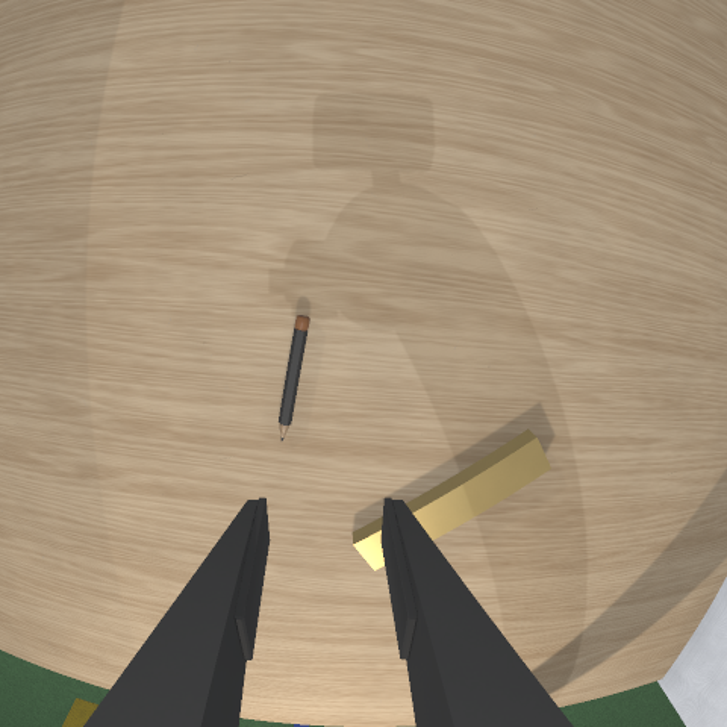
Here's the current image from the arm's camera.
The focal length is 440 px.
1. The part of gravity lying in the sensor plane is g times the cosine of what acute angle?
roughly 76°
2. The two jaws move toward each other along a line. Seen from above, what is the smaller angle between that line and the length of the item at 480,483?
roughly 33°
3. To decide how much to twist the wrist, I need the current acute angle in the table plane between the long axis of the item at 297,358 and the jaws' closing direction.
roughly 80°
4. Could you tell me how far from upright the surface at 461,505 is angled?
roughly 90°
